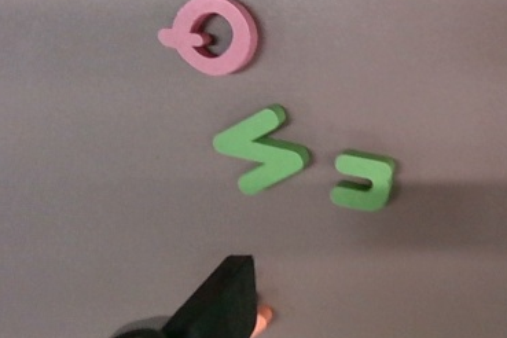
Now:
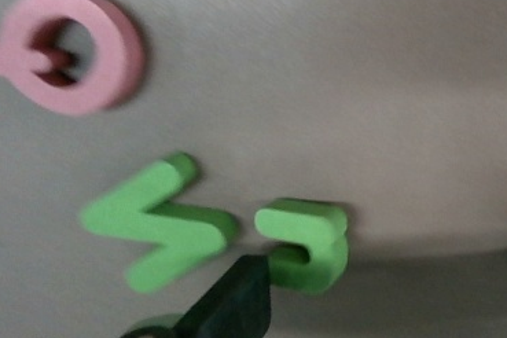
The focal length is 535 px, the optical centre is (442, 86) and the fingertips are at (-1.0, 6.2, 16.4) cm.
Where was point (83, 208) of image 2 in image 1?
[213, 136]
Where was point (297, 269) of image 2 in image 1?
[360, 195]
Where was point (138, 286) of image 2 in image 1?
[244, 190]
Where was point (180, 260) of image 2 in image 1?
[274, 174]
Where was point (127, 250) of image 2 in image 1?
[240, 165]
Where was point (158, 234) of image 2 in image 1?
[261, 156]
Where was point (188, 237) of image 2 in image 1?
[280, 159]
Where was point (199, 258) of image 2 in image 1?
[286, 175]
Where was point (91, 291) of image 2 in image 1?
[213, 192]
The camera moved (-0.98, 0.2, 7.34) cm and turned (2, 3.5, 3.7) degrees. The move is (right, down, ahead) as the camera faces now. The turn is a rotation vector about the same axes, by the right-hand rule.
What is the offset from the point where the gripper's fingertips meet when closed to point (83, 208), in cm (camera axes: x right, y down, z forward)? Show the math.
Match in image 1: (213, 136)
Lens distortion: small
Without the rotation = (213, 136) rotated by (-2, -3.5, -3.7) degrees = (177, 173)
Shift in x = 177 - 83 = 94 px
Pixels from centre = 177 - 442 = -265 px
Depth = (focal length · move right - pixels from centre · move ahead) / shift = (535 · (-0.98) - (-265) · 7.34) / 94 = (-524.3 - (-1945.1)) / 94 = 1420.8 / 94 = 15.1 cm
Right of the camera ≈ -10.3 cm
Down from the camera ≈ 3.5 cm
From the fingertips = (right, down, depth) - fingertips = (-10.3, 3.5, 15.1) - (-1.0, 6.2, 16.4) = (-9.3, -2.7, -1.3) cm
If I closed now, would that point be between the fingertips? no
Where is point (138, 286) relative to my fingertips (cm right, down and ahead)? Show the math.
Match in image 1: (244, 190)
Lens distortion: small
Without the rotation = (244, 190) rotated by (-2, -3.5, -3.7) degrees = (212, 226)
Shift in x = 212 - 138 = 74 px
Pixels from centre = 212 - 442 = -230 px
Depth = (focal length · move right - pixels from centre · move ahead) / shift = (535 · (-0.98) - (-230) · 7.34) / 74 = (-524.3 - (-1688.2)) / 74 = 1163.9 / 74 = 15.7 cm
Right of the camera ≈ -9.0 cm
Down from the camera ≈ 6.0 cm
From the fingertips = (right, down, depth) - fingertips = (-9.0, 6.0, 15.7) - (-1.0, 6.2, 16.4) = (-8.0, -0.2, -0.7) cm
If I closed now, would that point be between the fingertips? no
